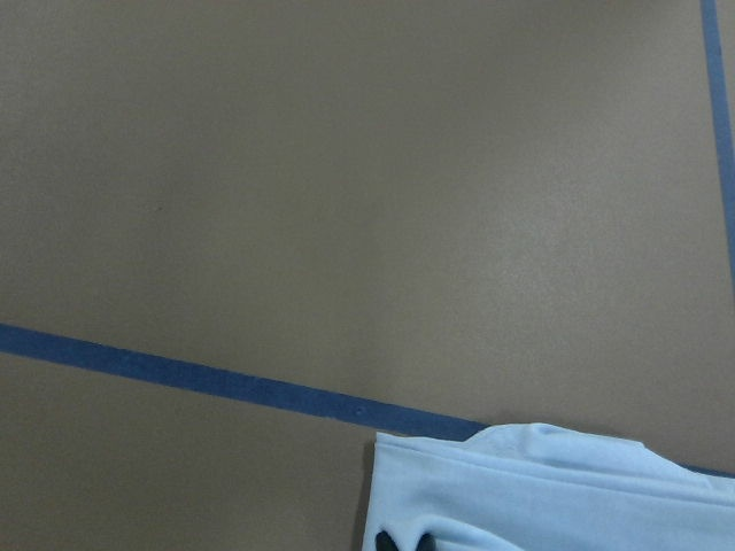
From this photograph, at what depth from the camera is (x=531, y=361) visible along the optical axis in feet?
0.717

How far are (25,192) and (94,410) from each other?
95 millimetres

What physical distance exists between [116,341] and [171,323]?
0.020 metres

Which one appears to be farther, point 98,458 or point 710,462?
point 710,462

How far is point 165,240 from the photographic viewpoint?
0.218 meters

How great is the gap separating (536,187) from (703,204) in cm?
8.6

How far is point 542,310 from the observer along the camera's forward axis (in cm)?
22.8

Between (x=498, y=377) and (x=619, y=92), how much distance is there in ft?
0.565

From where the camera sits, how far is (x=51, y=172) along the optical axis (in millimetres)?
220

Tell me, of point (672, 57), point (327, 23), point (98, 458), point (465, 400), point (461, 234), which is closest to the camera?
point (98, 458)

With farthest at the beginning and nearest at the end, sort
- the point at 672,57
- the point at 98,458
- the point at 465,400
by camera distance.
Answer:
the point at 672,57 > the point at 465,400 > the point at 98,458

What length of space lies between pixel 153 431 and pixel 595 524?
162 millimetres

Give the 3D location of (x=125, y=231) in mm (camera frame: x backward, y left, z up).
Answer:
(-216, 98, 19)

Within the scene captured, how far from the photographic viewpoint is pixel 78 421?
187mm

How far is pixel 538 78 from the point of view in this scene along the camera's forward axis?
278 millimetres

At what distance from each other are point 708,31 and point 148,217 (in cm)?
32.3

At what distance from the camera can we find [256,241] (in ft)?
0.733

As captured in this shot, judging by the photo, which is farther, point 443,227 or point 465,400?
point 443,227

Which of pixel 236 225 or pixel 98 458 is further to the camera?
pixel 236 225

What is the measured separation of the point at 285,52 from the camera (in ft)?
0.866

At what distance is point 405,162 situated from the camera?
0.248m

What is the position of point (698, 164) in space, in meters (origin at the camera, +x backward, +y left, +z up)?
(-0.270, -0.168, 0.058)

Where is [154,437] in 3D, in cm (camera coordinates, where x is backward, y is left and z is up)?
(-18.8, 7.5, -5.6)
